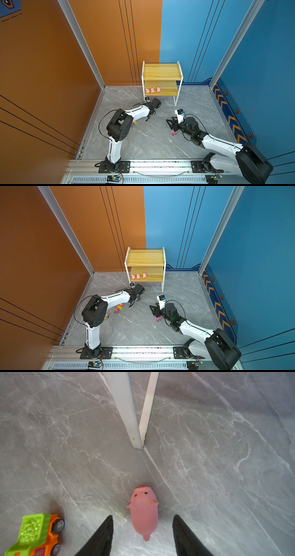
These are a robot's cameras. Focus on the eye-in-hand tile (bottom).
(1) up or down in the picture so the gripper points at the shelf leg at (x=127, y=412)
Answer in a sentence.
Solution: To point right at the shelf leg at (x=127, y=412), the image-frame shift for the gripper is up.
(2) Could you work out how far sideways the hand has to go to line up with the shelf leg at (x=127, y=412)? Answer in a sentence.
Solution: With respect to the gripper tips, the lateral displacement of the shelf leg at (x=127, y=412) is 9 mm to the left.
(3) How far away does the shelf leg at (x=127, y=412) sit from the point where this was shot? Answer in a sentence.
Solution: The shelf leg at (x=127, y=412) has a depth from the camera of 63 mm.
